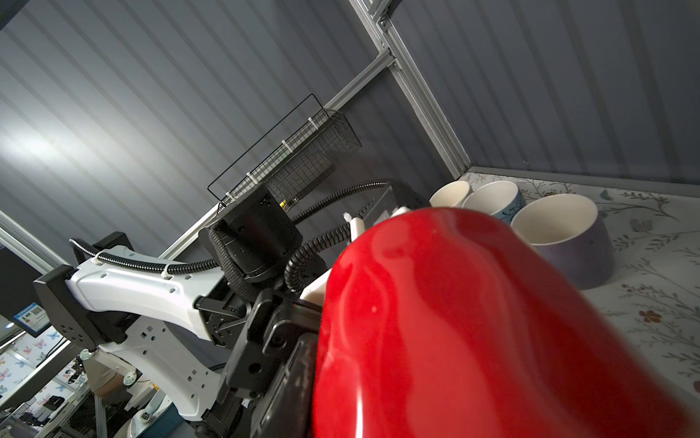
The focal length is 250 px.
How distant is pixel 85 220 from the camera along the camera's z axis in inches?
25.15

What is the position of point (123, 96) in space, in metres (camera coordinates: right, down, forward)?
(-0.517, -0.265, 0.592)

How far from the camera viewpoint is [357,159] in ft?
2.34

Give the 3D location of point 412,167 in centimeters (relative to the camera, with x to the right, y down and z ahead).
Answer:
(22.9, -13.1, 74.8)

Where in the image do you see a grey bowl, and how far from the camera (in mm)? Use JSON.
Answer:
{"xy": [568, 243], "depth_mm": 277}

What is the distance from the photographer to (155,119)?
0.61 m

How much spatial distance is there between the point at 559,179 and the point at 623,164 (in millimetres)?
85

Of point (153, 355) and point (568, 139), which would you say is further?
point (568, 139)

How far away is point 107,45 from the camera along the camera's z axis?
56.5 cm

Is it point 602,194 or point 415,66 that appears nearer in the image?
point 602,194

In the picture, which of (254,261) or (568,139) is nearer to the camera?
(254,261)

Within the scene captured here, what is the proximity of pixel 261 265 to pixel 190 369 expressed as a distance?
1.152 feet

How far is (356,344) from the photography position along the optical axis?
2.40 inches

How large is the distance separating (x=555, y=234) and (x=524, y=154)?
26.6 cm

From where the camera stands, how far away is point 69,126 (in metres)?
0.59

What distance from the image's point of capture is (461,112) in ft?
2.05

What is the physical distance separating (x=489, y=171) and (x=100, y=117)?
0.99 meters

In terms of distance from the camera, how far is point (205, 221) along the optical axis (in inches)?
26.36
